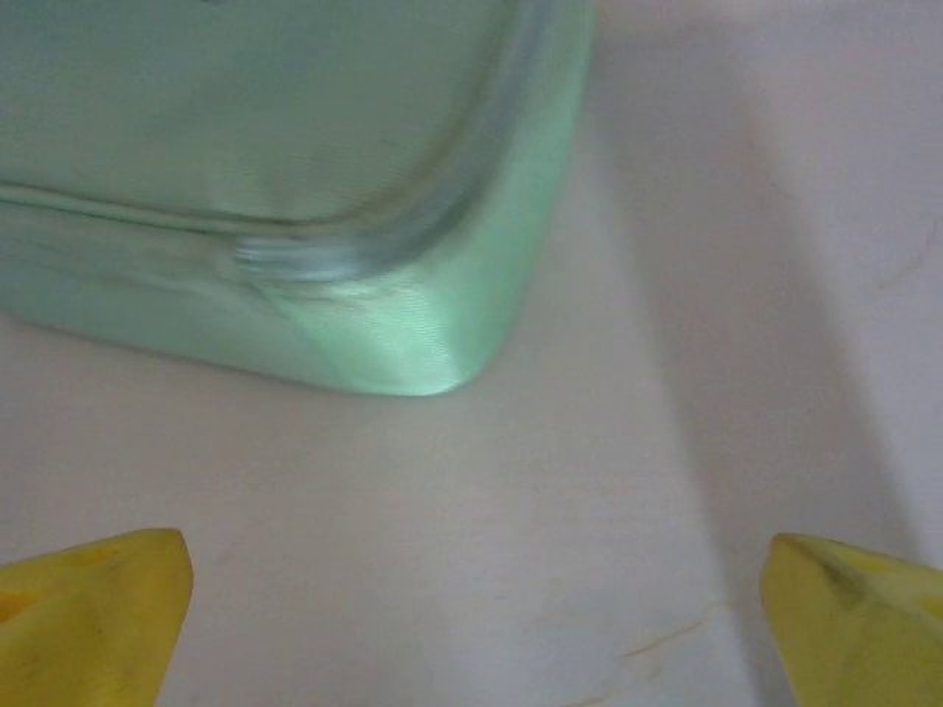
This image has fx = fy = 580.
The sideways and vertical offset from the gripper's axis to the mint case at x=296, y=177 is 0.04 meters left and 0.05 meters up.
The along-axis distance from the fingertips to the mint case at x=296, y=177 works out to 0.07 meters.
